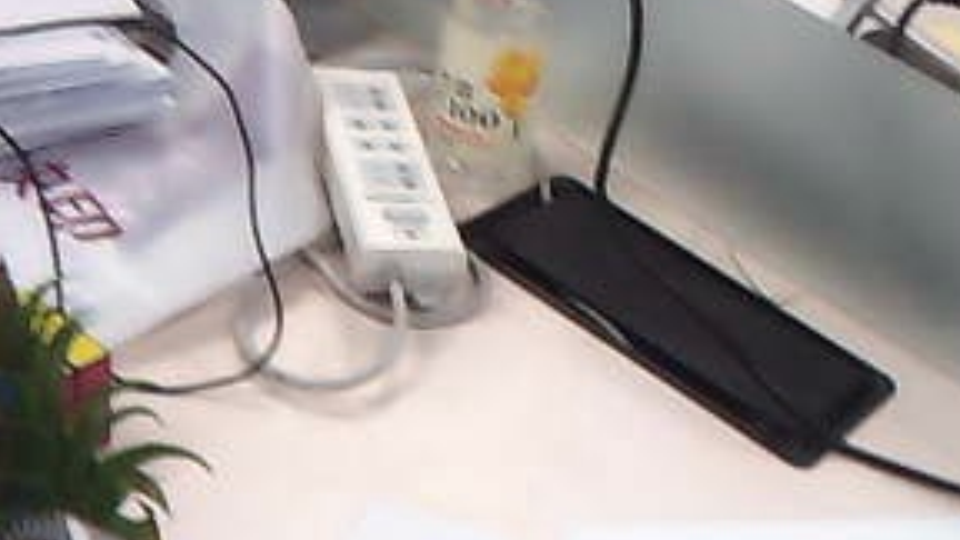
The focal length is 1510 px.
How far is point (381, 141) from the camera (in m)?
0.882
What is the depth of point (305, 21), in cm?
103.6
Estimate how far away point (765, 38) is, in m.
0.894
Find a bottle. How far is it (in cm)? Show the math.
Location: (491, 65)
Edges: (443, 28), (546, 38)
Size in the image = sqrt((546 - 443)^2 + (38 - 28)^2) = 103 px
Actual size ≈ 6.0 cm
Depth = focal length * actual size / size in the image = 1510 * 6.0 / 103 = 88.0 cm
